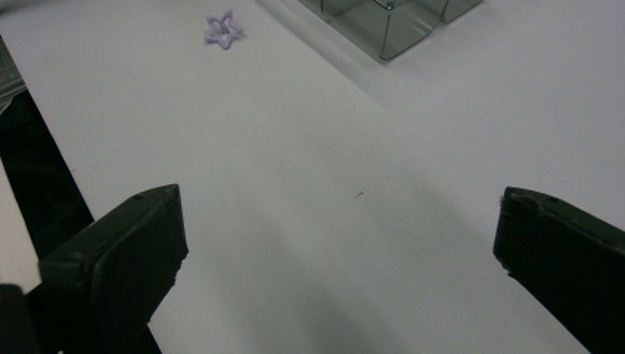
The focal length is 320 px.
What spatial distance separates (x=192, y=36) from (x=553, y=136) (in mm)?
255

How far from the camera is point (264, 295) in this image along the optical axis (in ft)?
0.51

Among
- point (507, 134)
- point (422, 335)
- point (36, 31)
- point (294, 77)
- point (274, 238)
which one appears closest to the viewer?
point (422, 335)

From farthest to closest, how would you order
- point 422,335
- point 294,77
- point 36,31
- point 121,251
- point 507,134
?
point 36,31
point 294,77
point 507,134
point 422,335
point 121,251

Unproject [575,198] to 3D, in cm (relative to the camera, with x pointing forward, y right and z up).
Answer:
(17.1, 14.2, -1.2)

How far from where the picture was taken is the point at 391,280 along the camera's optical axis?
155 millimetres

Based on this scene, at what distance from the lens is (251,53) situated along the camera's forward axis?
232mm

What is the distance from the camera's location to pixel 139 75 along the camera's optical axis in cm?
22.6

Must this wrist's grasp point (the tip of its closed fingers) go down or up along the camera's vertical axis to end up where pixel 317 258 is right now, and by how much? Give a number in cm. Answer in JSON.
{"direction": "down", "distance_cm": 3.5}

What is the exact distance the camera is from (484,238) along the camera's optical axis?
163 millimetres

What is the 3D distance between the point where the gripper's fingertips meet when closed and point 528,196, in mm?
56

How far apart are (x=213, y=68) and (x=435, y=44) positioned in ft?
0.52

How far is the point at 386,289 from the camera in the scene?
0.15 metres

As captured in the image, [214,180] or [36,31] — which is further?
[36,31]

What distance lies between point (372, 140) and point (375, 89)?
4.1 cm

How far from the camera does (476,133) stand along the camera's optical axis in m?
0.19

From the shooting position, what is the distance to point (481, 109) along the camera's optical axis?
0.20 m

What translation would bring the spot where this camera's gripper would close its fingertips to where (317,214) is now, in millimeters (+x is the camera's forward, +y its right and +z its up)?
(60, -6, -14)

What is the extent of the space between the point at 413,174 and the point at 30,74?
0.28 metres

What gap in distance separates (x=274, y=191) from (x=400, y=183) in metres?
0.07

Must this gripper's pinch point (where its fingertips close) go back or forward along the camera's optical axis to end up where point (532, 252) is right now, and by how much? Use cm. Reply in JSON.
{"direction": "back", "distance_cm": 3.3}

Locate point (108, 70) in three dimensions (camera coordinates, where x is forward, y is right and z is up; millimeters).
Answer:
(229, -147, 77)

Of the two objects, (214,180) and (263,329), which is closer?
(263,329)

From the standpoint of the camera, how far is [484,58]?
0.726ft

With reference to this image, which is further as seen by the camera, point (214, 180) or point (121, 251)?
point (214, 180)

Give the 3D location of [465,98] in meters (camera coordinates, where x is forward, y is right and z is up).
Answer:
(0.205, 0.099, 0.050)

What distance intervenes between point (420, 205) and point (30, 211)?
22.3cm
